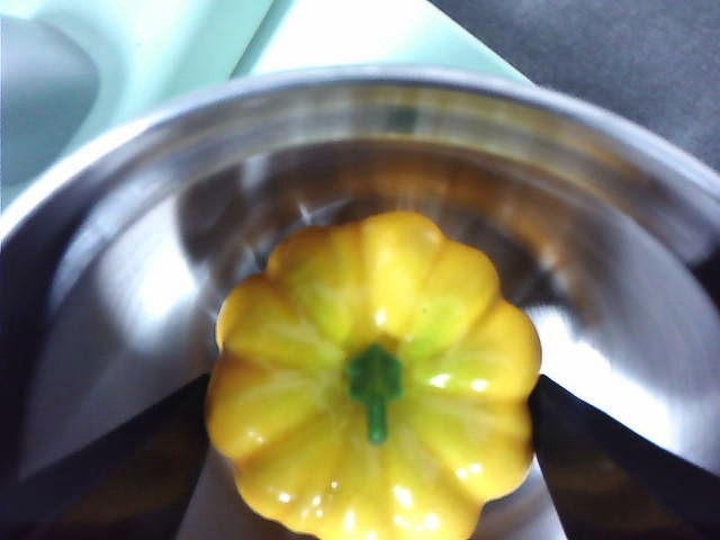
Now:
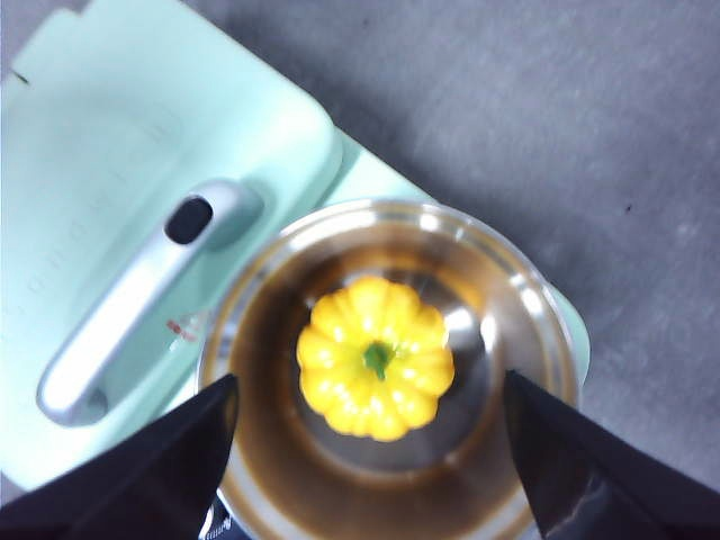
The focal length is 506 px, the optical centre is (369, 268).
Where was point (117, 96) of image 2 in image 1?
out of view
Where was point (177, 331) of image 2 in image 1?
out of view
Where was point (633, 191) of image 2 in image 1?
out of view
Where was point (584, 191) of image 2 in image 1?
out of view
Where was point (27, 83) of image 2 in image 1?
out of view
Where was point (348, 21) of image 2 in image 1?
out of view
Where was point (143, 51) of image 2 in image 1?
out of view
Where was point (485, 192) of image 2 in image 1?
[578, 24]
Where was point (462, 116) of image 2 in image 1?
out of view
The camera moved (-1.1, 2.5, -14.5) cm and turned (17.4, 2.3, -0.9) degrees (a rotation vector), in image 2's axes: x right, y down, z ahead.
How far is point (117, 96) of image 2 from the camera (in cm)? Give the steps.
Match in image 1: out of view, so can't triangulate
Depth: about 27.6 cm
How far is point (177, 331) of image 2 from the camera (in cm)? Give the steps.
Match in image 1: out of view, so can't triangulate
Depth: about 26.3 cm
